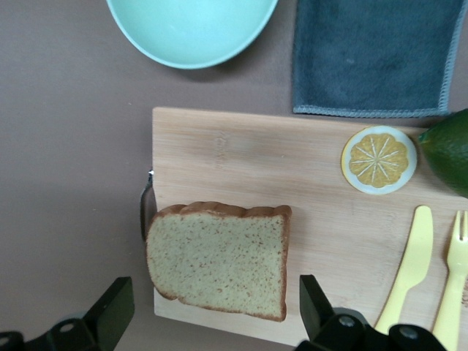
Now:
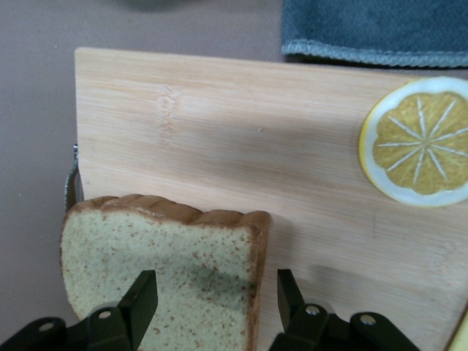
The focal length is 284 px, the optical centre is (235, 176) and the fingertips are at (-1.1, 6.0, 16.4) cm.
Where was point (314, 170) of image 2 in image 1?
[315, 178]
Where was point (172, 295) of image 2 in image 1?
[231, 264]
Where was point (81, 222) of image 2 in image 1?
[163, 223]
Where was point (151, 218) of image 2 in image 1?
[216, 215]
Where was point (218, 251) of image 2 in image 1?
[262, 231]
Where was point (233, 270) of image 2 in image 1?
[272, 242]
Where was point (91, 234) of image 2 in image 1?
[171, 230]
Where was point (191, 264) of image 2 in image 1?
[244, 242]
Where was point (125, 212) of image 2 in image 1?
[197, 213]
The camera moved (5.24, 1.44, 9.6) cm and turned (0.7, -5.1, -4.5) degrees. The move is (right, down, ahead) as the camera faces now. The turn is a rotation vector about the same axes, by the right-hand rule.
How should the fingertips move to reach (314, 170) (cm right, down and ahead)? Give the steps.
Same point in image 1: (315, 178)
Lens distortion: small
With the camera's turn undone = (315, 178) rotated by (-0.7, 5.1, 4.5) degrees = (343, 189)
Shift in x = 343 - 314 = 29 px
Pixels from centre = 343 - 235 = 108 px
Depth = (focal length * move right - pixels from centre * move ahead) / shift = (284 * 5.24 - 108 * 9.6) / 29 = (1488.16 - 1036.8) / 29 = 451.36 / 29 = 15.6 cm
Right of the camera = (x - centre x) * depth / focal length = (314 - 235) * 15.6 / 284 = 4.3 cm
Down from the camera = (y - centre y) * depth / focal length = (170 - 176) * 15.6 / 284 = -0.3 cm
From the fingertips = (right, down, depth) - fingertips = (4.3, -0.3, 15.6) - (-1.1, 6.0, 16.4) = (5.4, -6.3, -0.8) cm
Between the fingers? no
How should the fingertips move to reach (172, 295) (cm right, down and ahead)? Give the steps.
Same point in image 1: (231, 264)
Lens distortion: small
With the camera's turn undone = (231, 264) rotated by (-0.7, 5.1, 4.5) degrees = (249, 268)
Shift in x = 249 - 172 = 77 px
Pixels from centre = 249 - 235 = 14 px
Depth = (focal length * move right - pixels from centre * move ahead) / shift = (284 * 5.24 - 14 * 9.6) / 77 = (1488.16 - 134.4) / 77 = 1353.76 / 77 = 17.6 cm
Right of the camera = (x - centre x) * depth / focal length = (172 - 235) * 17.6 / 284 = -3.9 cm
Down from the camera = (y - centre y) * depth / focal length = (295 - 176) * 17.6 / 284 = 7.4 cm
From the fingertips = (right, down, depth) - fingertips = (-3.9, 7.4, 17.6) - (-1.1, 6.0, 16.4) = (-2.8, 1.4, 1.2) cm
Between the fingers? maybe
